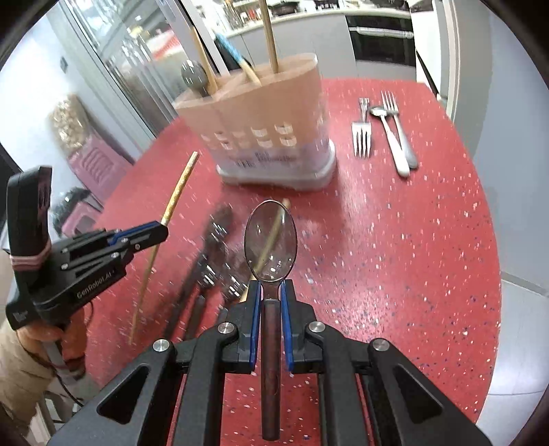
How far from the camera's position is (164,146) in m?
0.480

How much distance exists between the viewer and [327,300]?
16.5cm

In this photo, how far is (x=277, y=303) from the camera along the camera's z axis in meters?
0.117

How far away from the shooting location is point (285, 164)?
0.713ft

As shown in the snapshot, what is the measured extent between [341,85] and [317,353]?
51.7cm

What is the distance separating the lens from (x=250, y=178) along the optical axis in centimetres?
26.1

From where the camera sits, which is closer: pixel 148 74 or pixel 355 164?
pixel 355 164

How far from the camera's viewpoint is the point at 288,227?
0.137 m

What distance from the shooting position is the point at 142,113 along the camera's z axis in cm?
87.6

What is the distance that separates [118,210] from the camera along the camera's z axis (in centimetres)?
39.4

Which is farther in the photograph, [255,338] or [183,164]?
[183,164]

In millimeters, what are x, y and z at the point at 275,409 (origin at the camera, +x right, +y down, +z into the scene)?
(3, 87, 78)

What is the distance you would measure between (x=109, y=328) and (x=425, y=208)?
1.430 feet

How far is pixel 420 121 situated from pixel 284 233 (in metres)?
0.315

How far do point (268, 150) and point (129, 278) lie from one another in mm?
264

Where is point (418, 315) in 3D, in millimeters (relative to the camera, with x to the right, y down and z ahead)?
(121, 65, 130)

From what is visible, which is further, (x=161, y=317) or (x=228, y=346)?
(x=161, y=317)

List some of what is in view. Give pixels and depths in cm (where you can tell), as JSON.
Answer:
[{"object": "clear dark-handled spoon", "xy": [270, 236]}, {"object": "red table", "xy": [395, 257], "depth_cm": 16.3}, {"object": "white-handled spoon", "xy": [395, 144], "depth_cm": 21.9}, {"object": "holder", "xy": [261, 113], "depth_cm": 16.6}]
